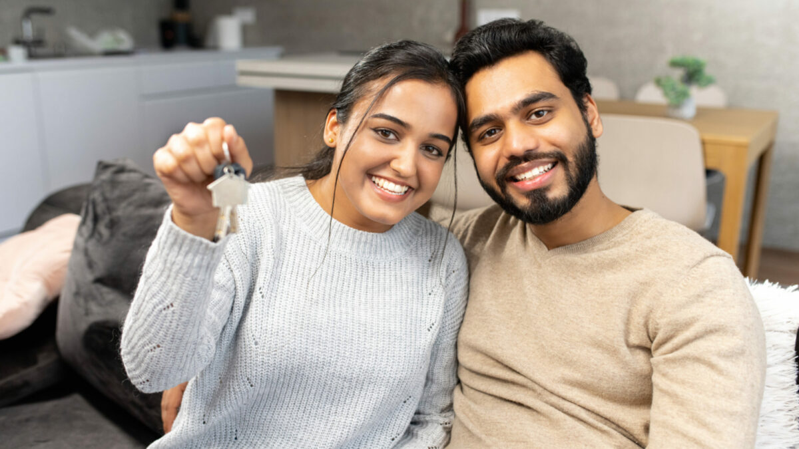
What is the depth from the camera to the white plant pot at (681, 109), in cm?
264.8
